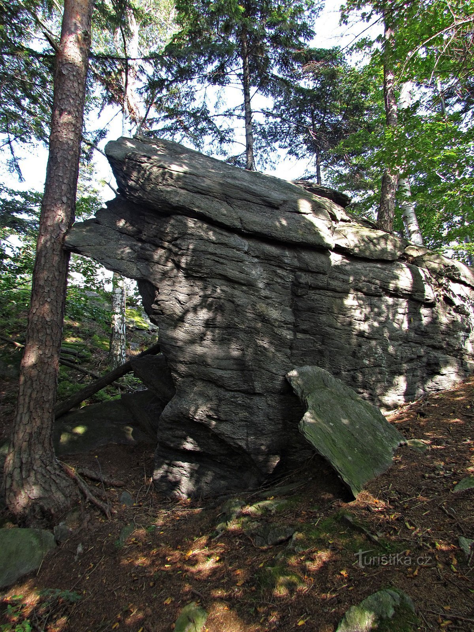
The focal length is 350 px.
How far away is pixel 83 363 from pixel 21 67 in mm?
8352

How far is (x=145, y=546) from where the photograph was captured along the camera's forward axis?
4898 mm

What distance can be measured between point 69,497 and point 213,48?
1433 centimetres

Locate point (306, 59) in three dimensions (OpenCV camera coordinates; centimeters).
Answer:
(283, -1043, 1405)

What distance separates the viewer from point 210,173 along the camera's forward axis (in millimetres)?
6910

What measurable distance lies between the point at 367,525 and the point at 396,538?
1.14 feet

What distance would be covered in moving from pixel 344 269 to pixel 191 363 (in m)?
3.73

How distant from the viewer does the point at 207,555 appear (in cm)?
441

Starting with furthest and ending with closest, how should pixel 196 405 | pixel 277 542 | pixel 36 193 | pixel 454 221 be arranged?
pixel 454 221 > pixel 36 193 > pixel 196 405 > pixel 277 542

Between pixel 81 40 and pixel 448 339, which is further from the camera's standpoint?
pixel 448 339

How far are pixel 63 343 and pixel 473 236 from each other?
14.2 m

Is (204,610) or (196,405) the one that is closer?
(204,610)

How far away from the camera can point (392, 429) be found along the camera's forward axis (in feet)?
18.4

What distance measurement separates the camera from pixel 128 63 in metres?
11.8

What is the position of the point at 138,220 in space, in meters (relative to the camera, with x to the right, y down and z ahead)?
(-1.89, -1.84, 6.67)

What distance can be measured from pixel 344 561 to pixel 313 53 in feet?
55.2

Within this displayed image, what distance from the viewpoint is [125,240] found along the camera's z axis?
21.3 feet

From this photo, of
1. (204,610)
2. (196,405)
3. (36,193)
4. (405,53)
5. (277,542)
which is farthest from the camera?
(36,193)

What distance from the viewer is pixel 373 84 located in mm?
14992

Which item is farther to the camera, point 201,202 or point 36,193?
point 36,193

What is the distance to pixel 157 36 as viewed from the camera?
1627 cm

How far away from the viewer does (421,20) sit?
26.6ft

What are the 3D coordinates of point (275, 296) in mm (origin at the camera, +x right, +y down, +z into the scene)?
(726, -376, 6512)
